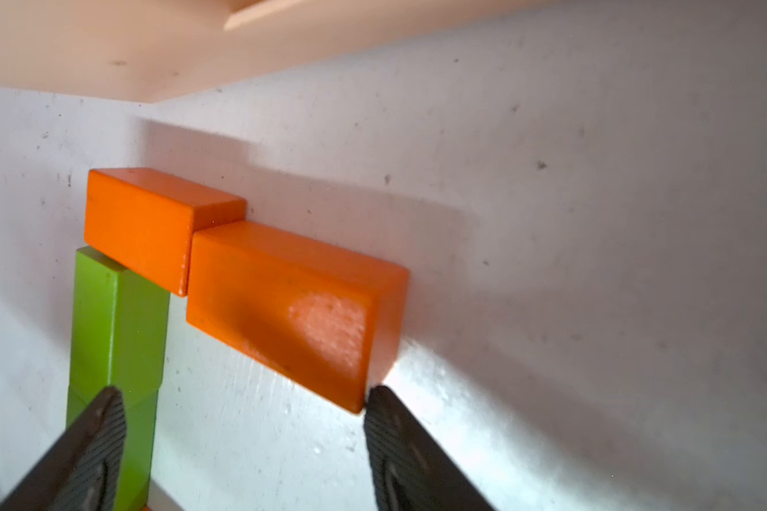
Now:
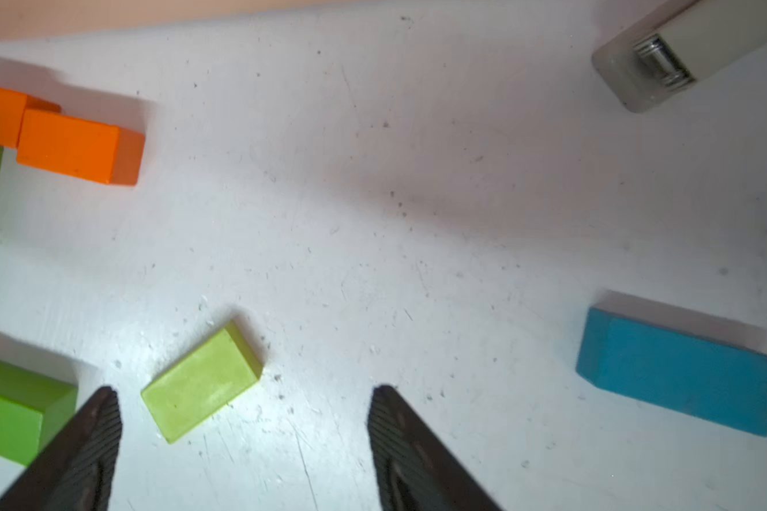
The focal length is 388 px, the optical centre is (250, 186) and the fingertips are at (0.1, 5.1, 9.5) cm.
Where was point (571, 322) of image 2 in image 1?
out of view
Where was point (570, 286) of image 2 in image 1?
out of view
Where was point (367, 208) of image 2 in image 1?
out of view
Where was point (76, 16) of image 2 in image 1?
[263, 51]
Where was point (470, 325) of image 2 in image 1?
out of view
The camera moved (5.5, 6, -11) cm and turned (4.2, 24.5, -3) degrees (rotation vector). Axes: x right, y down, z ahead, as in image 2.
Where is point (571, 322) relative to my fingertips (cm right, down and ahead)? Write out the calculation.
Same point in image 1: out of view, so can't triangulate
Depth ≈ 18.0 cm
Right of the camera ≈ 15.0 cm
Down from the camera ≈ 5.9 cm
From the fingertips = (right, down, depth) - fingertips = (15.0, 5.9, 18.0) - (0.1, 5.1, 9.5) = (14.9, 0.8, 8.5) cm
Is that point where the fingertips would close? no
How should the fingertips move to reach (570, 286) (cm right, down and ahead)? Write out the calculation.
Same point in image 1: out of view, so can't triangulate
Depth ≈ 18.1 cm
Right of the camera ≈ 15.0 cm
Down from the camera ≈ 4.4 cm
From the fingertips = (right, down, depth) - fingertips = (15.0, 4.4, 18.1) - (0.1, 5.1, 9.5) = (14.9, -0.7, 8.6) cm
Is that point where the fingertips would close? no
